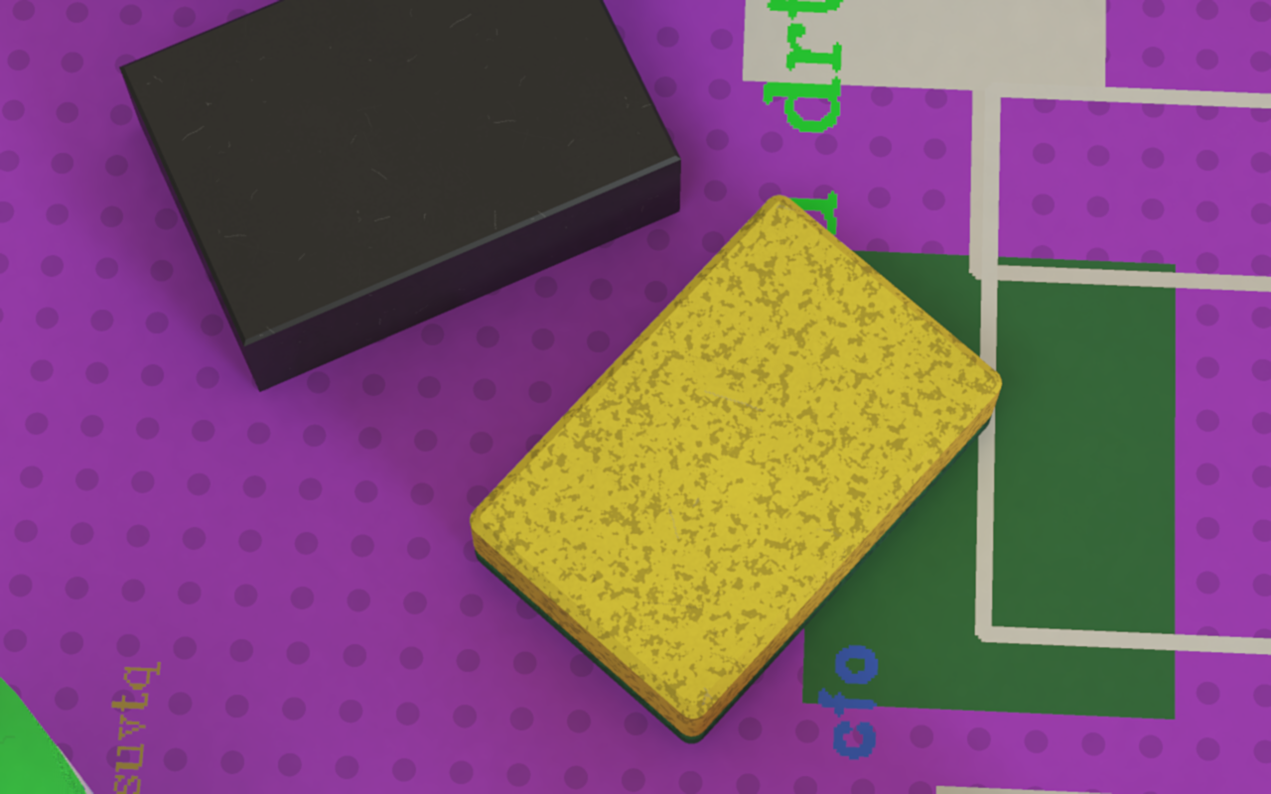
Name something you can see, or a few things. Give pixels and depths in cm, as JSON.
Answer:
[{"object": "sponge", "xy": [734, 467], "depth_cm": 66.0}]

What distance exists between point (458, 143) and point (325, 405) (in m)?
0.058

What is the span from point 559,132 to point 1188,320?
0.417 ft

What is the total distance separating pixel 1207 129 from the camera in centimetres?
70.6

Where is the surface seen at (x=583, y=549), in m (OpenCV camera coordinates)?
(-0.009, 0.028, 0.655)

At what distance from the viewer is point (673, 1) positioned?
71.5cm

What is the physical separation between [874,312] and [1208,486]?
7.4 centimetres

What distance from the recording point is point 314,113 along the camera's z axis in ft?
2.217

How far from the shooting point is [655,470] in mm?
660

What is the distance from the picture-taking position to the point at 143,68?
0.678 m

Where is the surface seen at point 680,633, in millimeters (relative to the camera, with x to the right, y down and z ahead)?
(8, 43, 651)

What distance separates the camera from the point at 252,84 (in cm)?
67.7

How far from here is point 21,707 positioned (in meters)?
0.482

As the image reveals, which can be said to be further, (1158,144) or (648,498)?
(1158,144)

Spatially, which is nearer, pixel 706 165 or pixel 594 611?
pixel 594 611

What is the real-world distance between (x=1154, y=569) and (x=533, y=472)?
120 mm

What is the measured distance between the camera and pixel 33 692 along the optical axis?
0.674m

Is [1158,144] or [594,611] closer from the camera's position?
[594,611]
